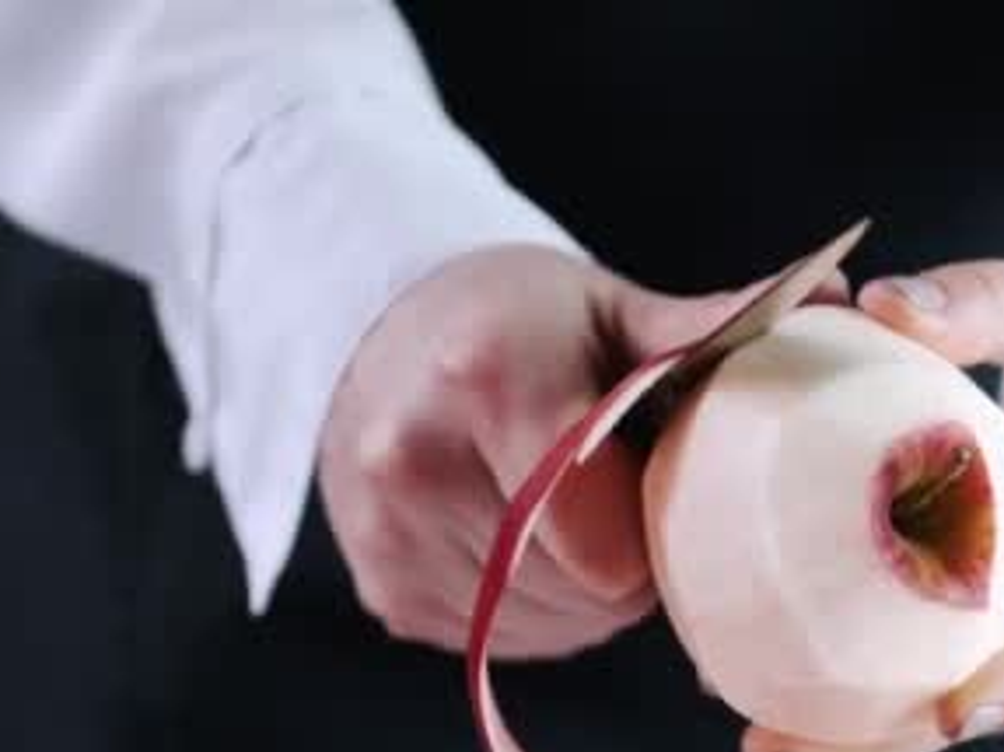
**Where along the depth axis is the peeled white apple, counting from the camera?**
Somewhere near 69.3cm.

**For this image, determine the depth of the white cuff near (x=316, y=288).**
Around 88.4cm.

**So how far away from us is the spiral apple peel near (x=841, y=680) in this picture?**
Approximately 70.6cm.

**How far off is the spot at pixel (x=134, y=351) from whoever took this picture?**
I'd say 105.0cm.

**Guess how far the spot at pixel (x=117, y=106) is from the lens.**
94.2cm.

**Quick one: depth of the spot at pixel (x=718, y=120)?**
I'd say 101.9cm.

